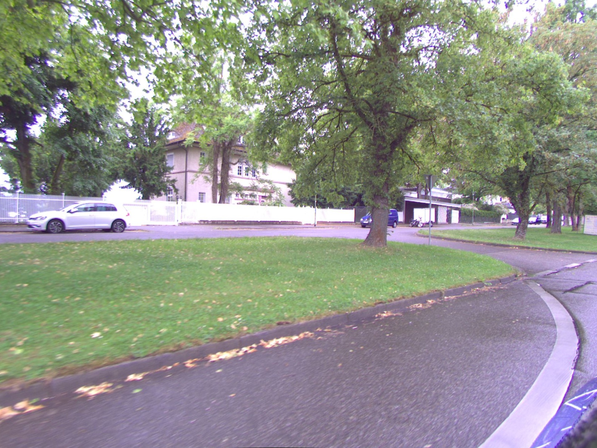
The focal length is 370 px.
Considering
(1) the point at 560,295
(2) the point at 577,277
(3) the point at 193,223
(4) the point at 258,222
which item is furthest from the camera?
(4) the point at 258,222

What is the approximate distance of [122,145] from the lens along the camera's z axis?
30.6 metres

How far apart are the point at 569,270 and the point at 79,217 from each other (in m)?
18.7

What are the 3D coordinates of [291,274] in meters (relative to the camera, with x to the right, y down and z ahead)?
(-0.16, 1.03, 7.83)

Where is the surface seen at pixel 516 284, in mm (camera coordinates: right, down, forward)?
(5385, 1431, 9488)

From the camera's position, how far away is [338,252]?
441 inches

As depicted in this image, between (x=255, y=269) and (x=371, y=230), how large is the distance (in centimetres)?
624

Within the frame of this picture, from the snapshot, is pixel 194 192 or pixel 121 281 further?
pixel 194 192

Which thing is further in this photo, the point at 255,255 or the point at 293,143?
the point at 293,143

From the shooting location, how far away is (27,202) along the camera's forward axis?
18.8 metres

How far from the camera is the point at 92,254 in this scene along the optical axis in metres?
8.34

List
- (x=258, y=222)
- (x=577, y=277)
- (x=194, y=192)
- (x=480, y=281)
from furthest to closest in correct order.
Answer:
(x=194, y=192) > (x=258, y=222) > (x=577, y=277) > (x=480, y=281)

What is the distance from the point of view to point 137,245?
10.4 meters

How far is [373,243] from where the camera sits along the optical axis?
42.5 ft

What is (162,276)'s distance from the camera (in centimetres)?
671

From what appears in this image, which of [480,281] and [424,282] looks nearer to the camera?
[424,282]

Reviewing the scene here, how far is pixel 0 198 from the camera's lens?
18.0 metres

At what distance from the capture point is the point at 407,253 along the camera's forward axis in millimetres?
12058

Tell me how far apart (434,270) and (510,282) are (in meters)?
1.95

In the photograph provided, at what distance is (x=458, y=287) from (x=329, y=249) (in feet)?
13.5

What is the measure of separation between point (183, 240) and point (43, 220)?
24.1ft

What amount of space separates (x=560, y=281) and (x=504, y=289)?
8.33ft

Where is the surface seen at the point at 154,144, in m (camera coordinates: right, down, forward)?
(-12.06, -6.42, 30.38)
